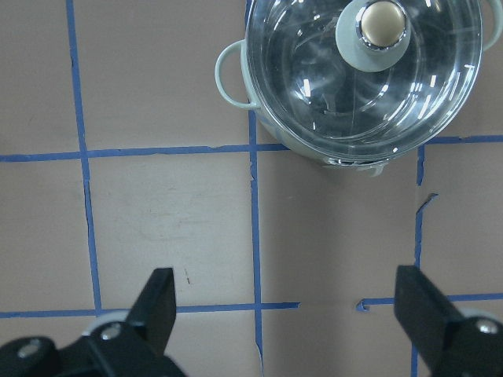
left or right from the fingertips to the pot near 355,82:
right
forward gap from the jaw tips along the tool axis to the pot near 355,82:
11.8 inches
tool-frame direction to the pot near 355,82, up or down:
up
